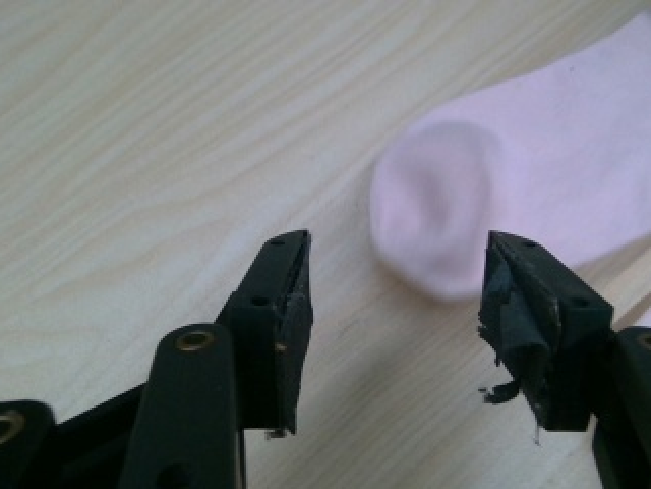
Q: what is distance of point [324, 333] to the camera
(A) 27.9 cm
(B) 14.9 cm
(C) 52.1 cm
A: B
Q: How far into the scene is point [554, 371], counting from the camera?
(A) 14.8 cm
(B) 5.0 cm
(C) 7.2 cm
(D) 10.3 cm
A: C
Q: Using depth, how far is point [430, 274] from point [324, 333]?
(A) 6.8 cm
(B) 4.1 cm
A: B
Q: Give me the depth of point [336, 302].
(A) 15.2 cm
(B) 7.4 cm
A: A
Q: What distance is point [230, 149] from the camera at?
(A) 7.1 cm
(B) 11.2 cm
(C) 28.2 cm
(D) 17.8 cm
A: D
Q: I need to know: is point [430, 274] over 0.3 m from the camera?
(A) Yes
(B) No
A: B
